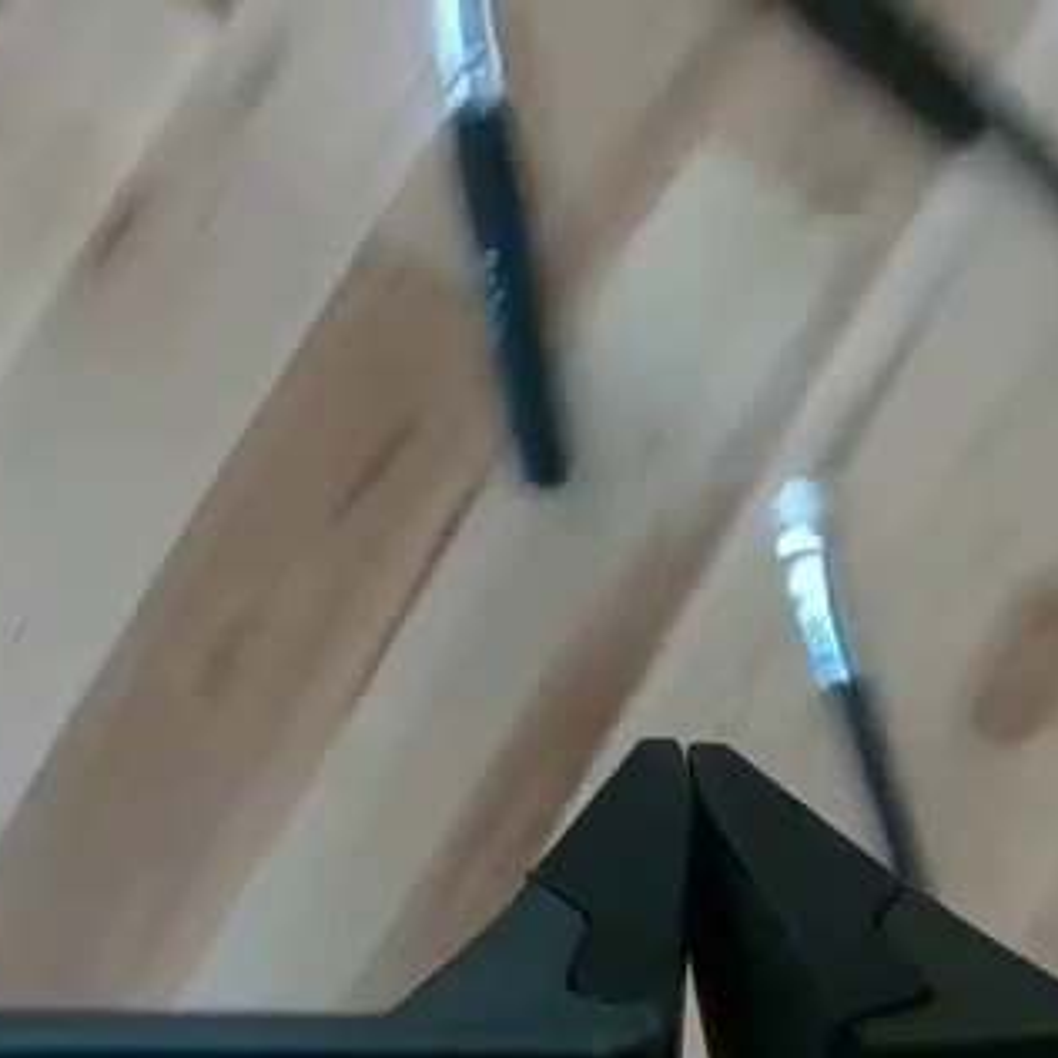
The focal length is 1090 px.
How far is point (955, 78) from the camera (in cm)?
21.3
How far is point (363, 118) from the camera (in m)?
0.205
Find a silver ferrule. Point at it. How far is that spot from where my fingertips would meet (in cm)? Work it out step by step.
Where the fingertips would meet: pixel (701, 802), depth: about 11.0 cm
Silver ferrule: pixel (798, 513), depth: about 20.7 cm
Ahead = object depth - fingertip depth = 20.7 - 11.0 = 9.7 cm
Right of the fingertips: about 2.8 cm
Down from the fingertips: about -3.8 cm
Straight-line distance = sqrt(ahead^2 + right^2 + down^2) = sqrt(9.7^2 + 2.8^2 + (-3.8)^2) = 10.8 cm
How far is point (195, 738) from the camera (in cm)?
19.8
